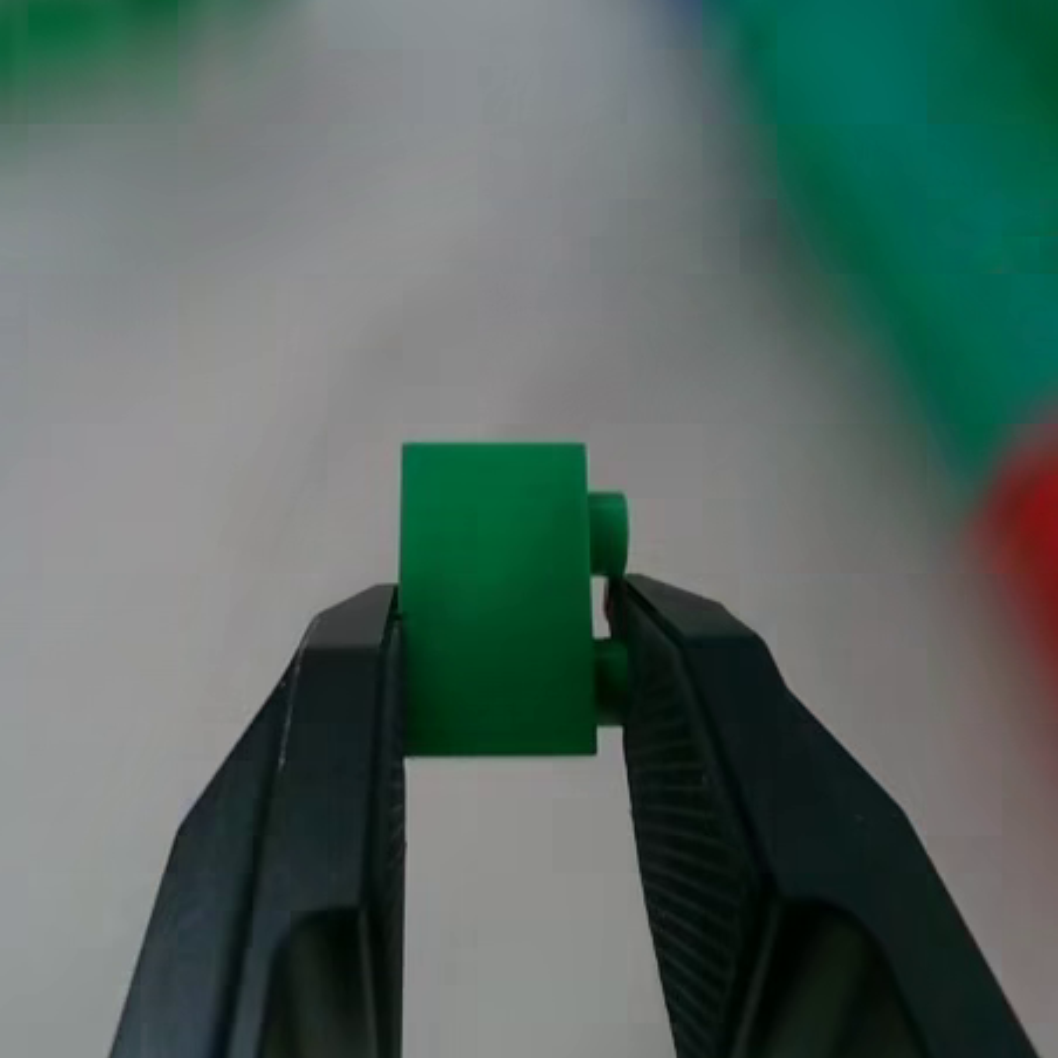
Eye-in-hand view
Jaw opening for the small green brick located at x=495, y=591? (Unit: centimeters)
1.9

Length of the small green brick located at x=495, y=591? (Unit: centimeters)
3.1

